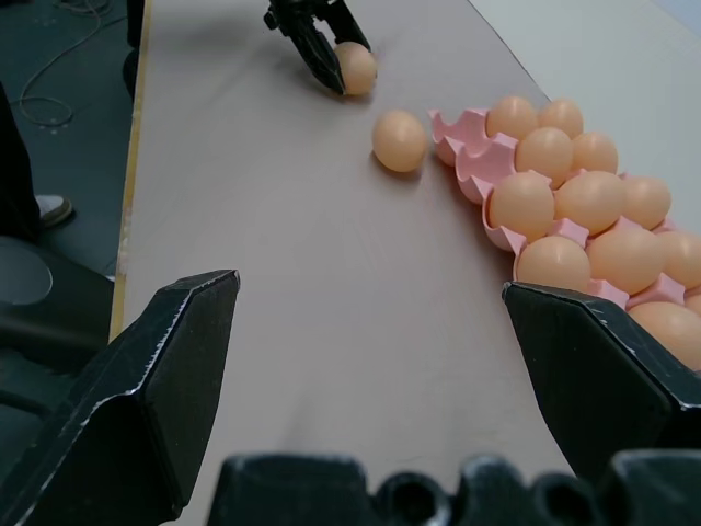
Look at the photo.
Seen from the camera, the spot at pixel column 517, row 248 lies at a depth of twenty-five centimetres.
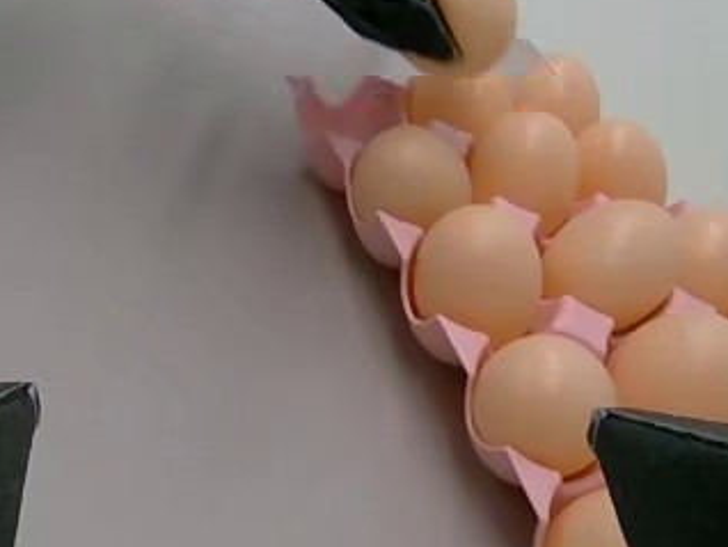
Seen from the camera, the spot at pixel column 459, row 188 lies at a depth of thirty centimetres.
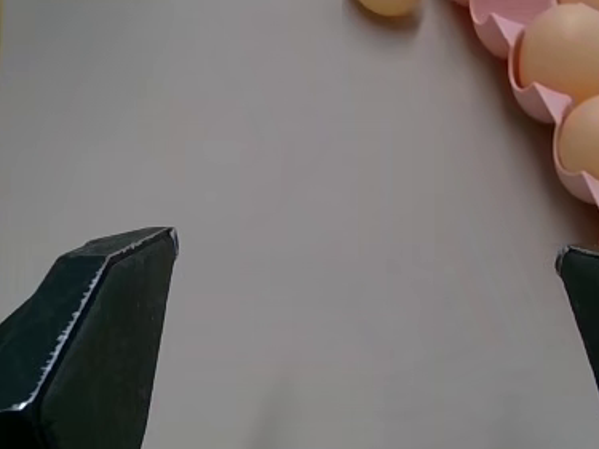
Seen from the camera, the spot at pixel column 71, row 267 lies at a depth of seven centimetres.
